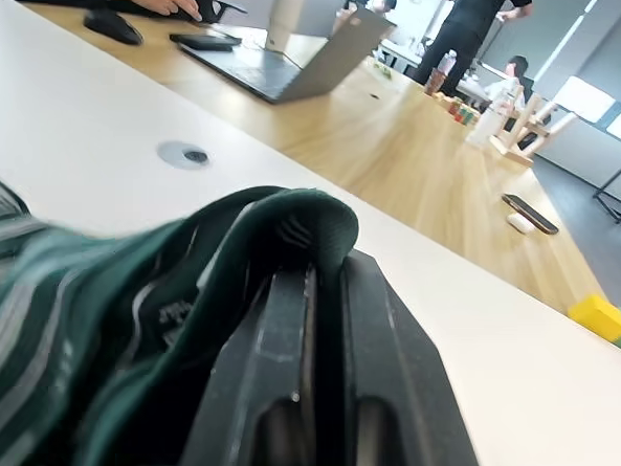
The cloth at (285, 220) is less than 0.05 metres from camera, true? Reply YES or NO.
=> NO.
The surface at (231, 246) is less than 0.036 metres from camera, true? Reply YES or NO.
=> NO.
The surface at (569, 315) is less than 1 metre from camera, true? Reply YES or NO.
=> YES.
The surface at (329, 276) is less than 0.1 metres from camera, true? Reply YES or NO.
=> YES.
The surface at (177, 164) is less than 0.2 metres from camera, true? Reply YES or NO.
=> NO.
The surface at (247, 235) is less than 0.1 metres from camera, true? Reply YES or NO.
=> YES.
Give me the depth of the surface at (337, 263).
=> 0.079 metres.
